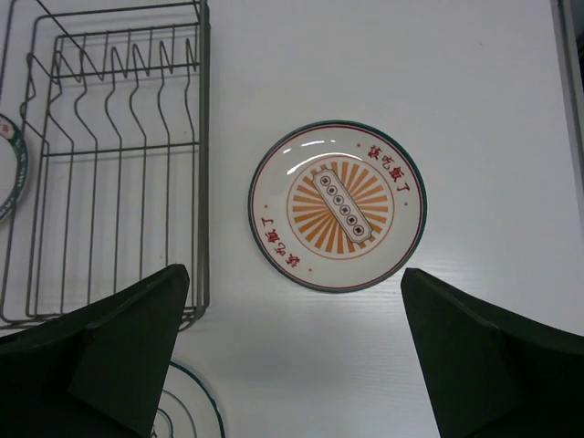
1. need to line the fingers up with the rack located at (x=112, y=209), which way, left or right?
Left
2. What forward distance along the gripper's axis separates the fingertips from the rack? (in centimeters)
~21.9 centimeters
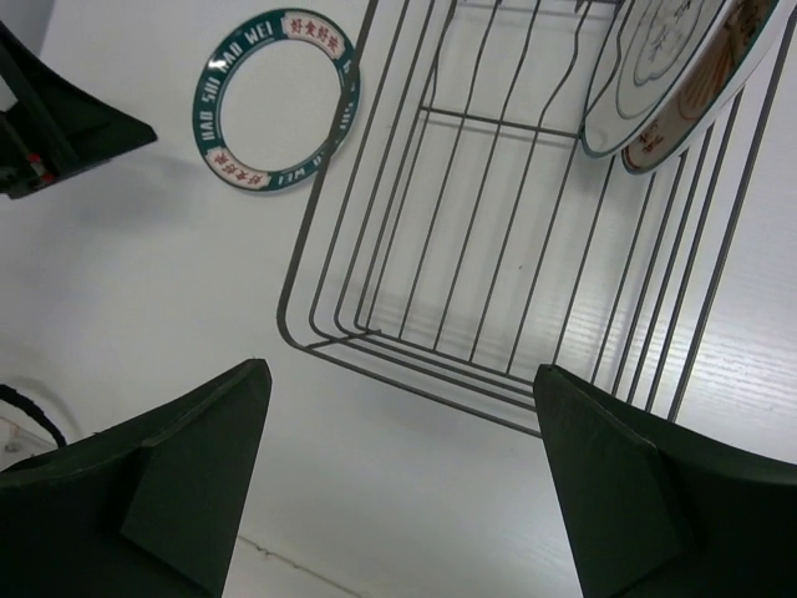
3. need to line the fingers up with the rack located at (x=488, y=254), which way, left or right?
Right
4. What forward distance along the gripper's axis separates the fingertips from the rack located at (x=488, y=254)? (in centimeters)
~21.6 centimeters
